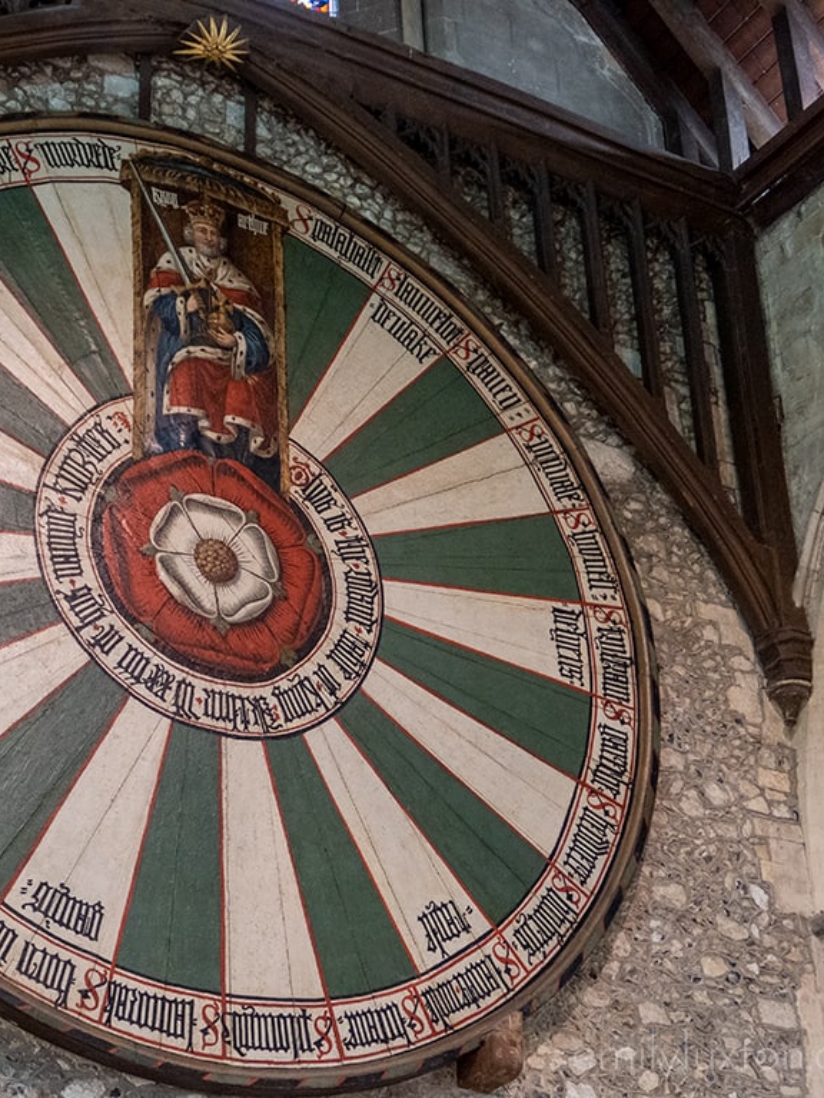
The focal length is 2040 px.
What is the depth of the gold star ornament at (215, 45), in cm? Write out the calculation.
Endpoints: (174, 50), (248, 49)
Actual size ≈ 23.0 cm
Size in pixels = √((248 − 174)² + (50 − 49)²) = 74 px
Depth = focal length × actual size / size in pixels = 2040 × 23.0 / 74 = 634.1 cm
